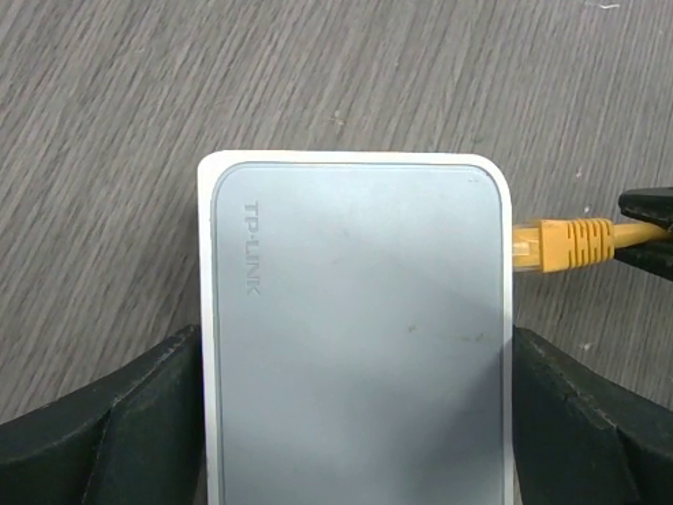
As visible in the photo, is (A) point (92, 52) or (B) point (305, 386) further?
(A) point (92, 52)

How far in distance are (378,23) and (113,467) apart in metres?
0.15

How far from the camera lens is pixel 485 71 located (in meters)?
0.19

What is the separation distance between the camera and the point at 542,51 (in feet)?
0.64

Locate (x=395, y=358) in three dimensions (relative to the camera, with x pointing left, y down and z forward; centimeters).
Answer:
(-1.3, 2.3, 12.5)

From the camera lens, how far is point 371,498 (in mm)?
123

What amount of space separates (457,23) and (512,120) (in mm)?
36

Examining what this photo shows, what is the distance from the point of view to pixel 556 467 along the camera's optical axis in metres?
0.10

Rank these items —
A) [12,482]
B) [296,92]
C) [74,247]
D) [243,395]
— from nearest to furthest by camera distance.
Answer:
1. [12,482]
2. [243,395]
3. [74,247]
4. [296,92]

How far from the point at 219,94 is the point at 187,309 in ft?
0.20

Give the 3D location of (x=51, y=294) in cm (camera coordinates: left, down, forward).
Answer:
(7.0, 1.0, 14.8)

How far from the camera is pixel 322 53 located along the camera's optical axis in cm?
17.8

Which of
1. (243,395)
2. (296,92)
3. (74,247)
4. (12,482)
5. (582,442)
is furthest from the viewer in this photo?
(296,92)

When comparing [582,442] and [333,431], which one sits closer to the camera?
[582,442]

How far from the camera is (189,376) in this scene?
12.4cm

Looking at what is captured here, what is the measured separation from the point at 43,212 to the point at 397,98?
103 mm

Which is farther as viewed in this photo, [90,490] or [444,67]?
[444,67]

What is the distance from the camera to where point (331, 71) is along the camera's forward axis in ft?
0.58

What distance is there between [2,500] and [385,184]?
88mm

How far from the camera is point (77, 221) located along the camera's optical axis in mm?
153

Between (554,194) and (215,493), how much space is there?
0.442ft

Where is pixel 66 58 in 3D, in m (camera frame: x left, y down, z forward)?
(0.071, -0.051, 0.161)

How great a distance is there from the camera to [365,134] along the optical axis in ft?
0.58
